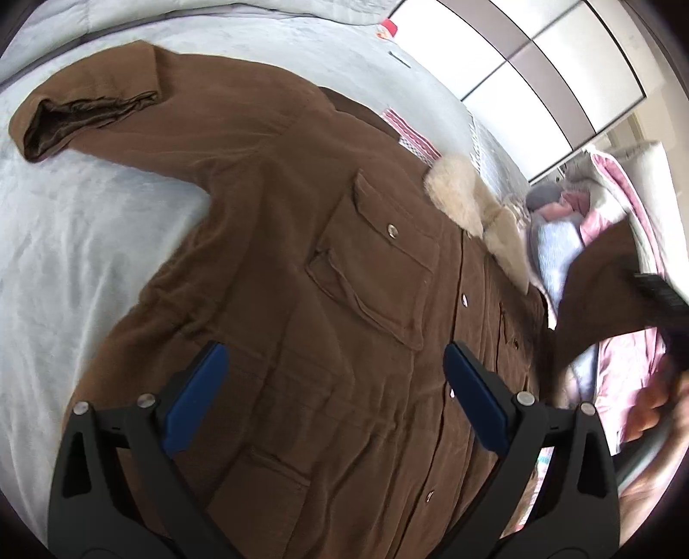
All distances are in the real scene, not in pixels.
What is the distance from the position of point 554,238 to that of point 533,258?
70 millimetres

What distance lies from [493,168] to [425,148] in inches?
13.72

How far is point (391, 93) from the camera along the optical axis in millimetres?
442

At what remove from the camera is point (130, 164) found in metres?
0.146

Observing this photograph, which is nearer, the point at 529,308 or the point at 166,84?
the point at 166,84

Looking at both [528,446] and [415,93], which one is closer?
[528,446]

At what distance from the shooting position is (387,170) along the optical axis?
28.7cm

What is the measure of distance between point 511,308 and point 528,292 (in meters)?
0.088

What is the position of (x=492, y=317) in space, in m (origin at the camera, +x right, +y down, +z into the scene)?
(0.216, 0.061, 0.312)

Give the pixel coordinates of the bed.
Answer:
(86, 258)

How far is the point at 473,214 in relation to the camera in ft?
1.139

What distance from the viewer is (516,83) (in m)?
1.132

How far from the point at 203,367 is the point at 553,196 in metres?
0.686

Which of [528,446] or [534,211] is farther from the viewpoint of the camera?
[534,211]

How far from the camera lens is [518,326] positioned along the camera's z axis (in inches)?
13.72

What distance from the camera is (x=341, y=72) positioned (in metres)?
0.374

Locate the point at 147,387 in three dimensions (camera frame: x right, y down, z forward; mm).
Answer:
(-97, 59, 101)

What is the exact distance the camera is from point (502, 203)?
0.526 m
